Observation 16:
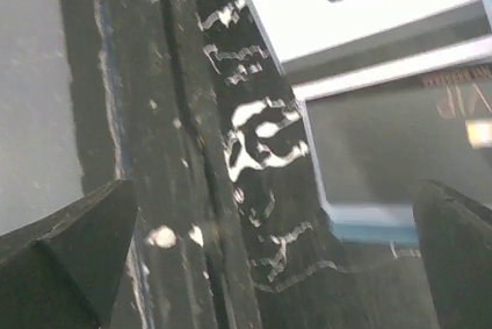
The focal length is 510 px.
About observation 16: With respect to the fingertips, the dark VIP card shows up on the right side of the frame.
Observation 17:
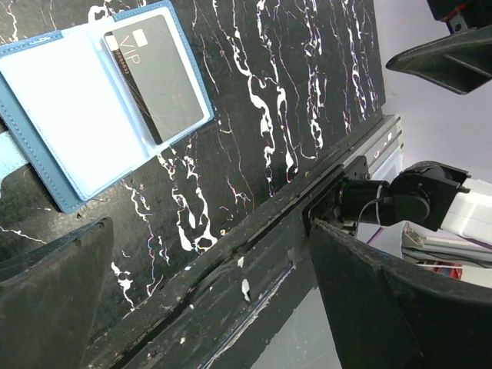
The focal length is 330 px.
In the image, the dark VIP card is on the left.
